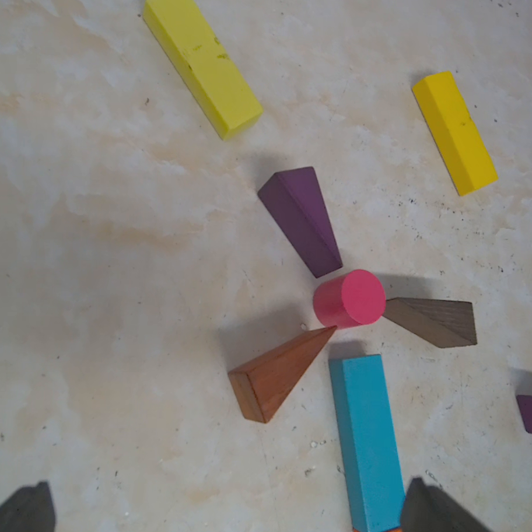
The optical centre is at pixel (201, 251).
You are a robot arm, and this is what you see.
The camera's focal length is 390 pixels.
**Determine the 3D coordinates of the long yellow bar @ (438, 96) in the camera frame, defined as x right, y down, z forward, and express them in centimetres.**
(16.9, -12.8, 29.8)

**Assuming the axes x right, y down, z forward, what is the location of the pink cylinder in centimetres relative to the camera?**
(7.4, 1.3, 21.9)

